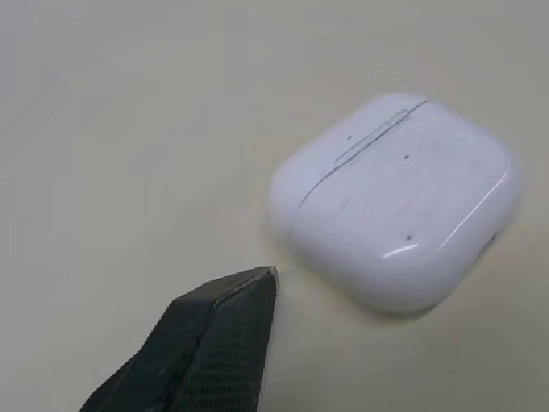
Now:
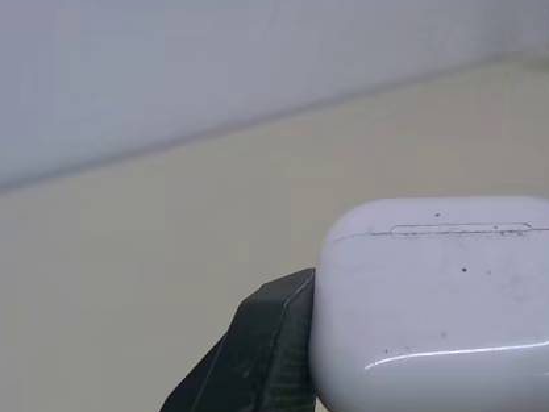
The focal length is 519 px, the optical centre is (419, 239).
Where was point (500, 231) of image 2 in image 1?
moved
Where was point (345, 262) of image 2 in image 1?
moved
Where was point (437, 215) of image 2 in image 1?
moved
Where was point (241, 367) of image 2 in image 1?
on the gripper
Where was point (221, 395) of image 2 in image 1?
on the gripper
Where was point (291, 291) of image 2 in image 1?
on the gripper
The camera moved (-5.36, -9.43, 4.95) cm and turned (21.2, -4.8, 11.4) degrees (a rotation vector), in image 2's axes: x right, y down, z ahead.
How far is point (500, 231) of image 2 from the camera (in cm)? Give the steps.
Match in image 1: it moved, so can't triangulate
Depth by eye ≈ 9.5 cm
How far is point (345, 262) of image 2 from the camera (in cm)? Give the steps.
Match in image 1: it moved, so can't triangulate
Depth by eye ≈ 9.0 cm
